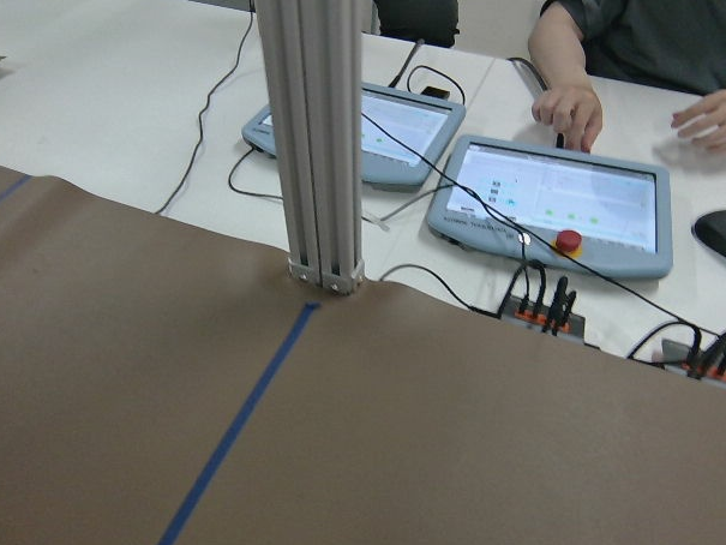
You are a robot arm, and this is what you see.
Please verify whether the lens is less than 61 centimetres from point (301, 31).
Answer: yep
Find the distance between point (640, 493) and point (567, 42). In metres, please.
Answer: 0.675 metres
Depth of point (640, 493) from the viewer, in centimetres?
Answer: 39.4 centimetres
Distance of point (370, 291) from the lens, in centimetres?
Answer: 50.3 centimetres
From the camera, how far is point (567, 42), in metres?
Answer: 0.830 metres
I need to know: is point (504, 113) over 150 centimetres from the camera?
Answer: nope
